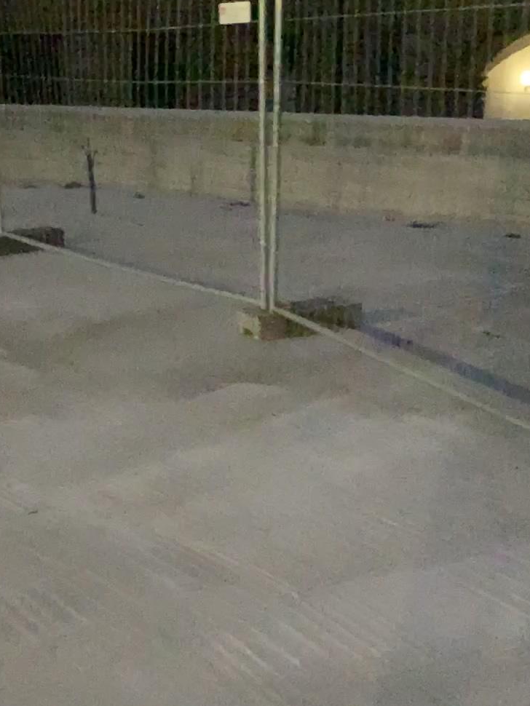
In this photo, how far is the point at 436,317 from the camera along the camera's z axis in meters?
4.99

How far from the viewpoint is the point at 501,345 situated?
4.71 m

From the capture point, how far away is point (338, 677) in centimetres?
291

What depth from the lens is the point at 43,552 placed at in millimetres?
3607

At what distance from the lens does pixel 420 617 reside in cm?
324

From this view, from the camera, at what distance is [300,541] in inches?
147

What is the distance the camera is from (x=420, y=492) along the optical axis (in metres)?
4.18

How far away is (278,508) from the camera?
13.2ft
